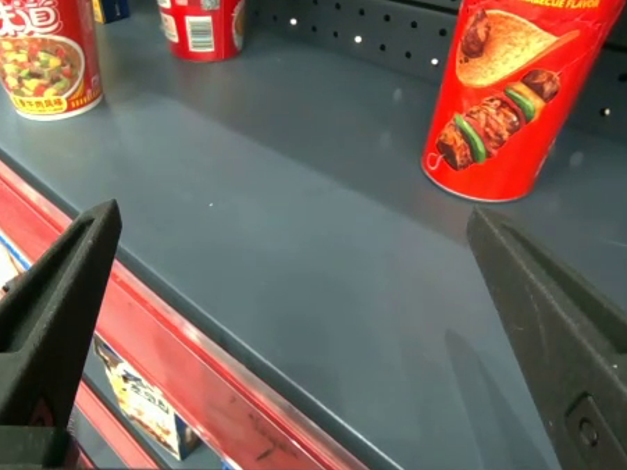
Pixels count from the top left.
farther target (the spot at x=303, y=269, the spot at x=612, y=427): the spot at x=303, y=269
d(the spot at x=612, y=427, the spot at x=303, y=269): 14.3 cm
camera range to the spot at x=250, y=189: 24.7 cm
the spot at x=523, y=46 range from camera: 19.6 cm
